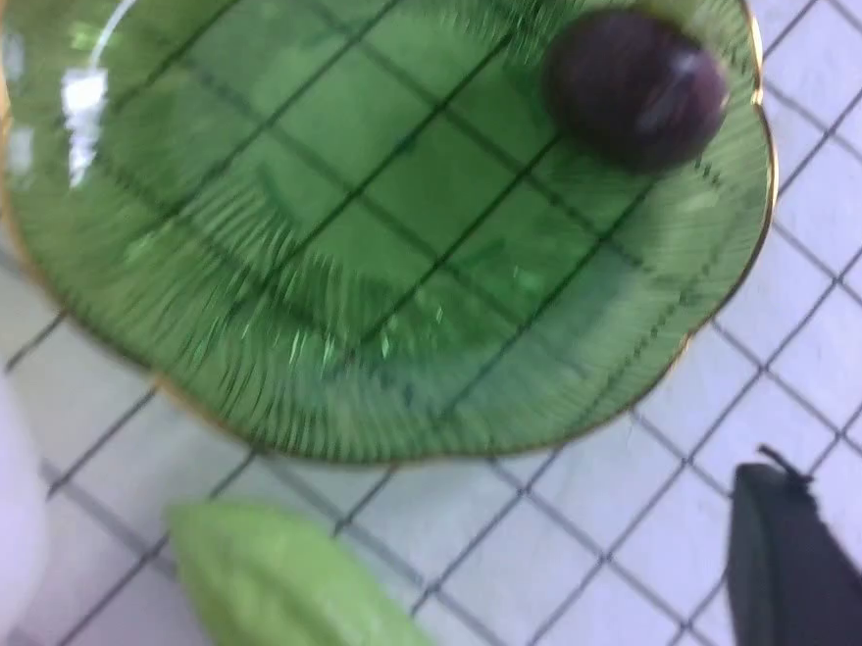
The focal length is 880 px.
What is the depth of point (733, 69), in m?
0.31
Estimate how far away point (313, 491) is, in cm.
30.5
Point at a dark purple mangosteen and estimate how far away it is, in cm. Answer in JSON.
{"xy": [633, 88], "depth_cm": 30.0}
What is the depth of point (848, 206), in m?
0.36
